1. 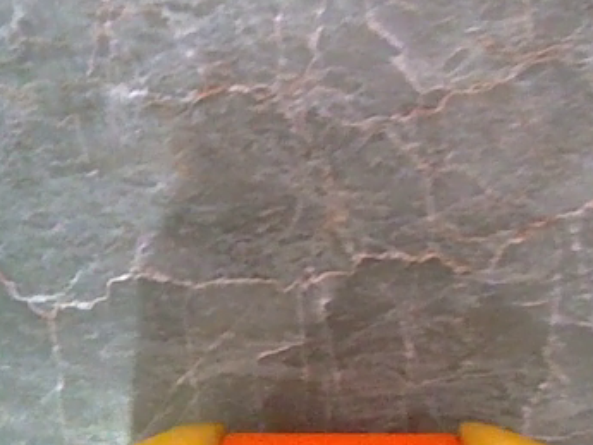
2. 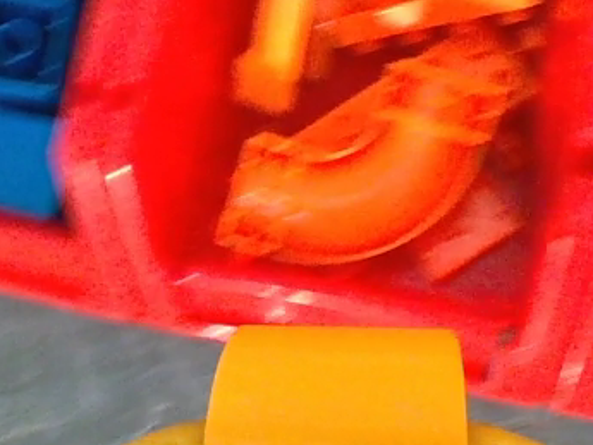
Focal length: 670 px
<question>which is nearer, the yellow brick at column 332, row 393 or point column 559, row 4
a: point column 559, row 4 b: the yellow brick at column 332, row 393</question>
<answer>b: the yellow brick at column 332, row 393</answer>
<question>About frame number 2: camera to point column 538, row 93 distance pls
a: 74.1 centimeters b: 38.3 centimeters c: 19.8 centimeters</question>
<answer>c: 19.8 centimeters</answer>
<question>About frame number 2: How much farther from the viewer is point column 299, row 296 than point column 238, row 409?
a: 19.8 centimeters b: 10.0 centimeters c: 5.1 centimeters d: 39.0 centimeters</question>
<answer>b: 10.0 centimeters</answer>
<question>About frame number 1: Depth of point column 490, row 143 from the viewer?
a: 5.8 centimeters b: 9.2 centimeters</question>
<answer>b: 9.2 centimeters</answer>
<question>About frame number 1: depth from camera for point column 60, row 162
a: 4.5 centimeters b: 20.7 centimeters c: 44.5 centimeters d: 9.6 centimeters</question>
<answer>d: 9.6 centimeters</answer>
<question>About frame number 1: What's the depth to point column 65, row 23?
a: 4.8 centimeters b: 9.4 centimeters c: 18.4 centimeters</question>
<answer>b: 9.4 centimeters</answer>
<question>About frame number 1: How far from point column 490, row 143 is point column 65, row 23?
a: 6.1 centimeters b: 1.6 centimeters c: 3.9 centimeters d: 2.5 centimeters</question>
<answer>a: 6.1 centimeters</answer>
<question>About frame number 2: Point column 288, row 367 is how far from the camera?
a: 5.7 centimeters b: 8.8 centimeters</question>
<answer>b: 8.8 centimeters</answer>
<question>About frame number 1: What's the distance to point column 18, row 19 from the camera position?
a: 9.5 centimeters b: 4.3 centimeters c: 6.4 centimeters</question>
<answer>a: 9.5 centimeters</answer>
